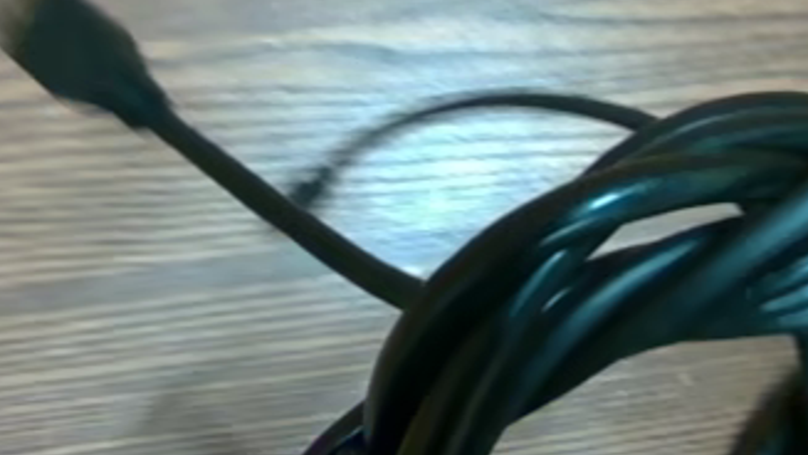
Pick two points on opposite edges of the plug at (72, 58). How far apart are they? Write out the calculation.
Actual size: about 3.1 cm
Edge pixels: (47, 90), (107, 15)
Size in pixels = sqrt((107 - 47)^2 + (90 - 15)^2) = 96 px
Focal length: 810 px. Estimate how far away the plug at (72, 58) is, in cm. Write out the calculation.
Depth = focal length * actual size / size in pixels = 810 * 3.1 / 96 = 26.2 cm
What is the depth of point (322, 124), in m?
0.27
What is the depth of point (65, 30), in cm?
25.8
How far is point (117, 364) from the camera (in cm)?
24.7
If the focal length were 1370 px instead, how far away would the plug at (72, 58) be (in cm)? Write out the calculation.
Depth = focal length * actual size / size in pixels = 1370 * 3.1 / 96 = 44.2 cm
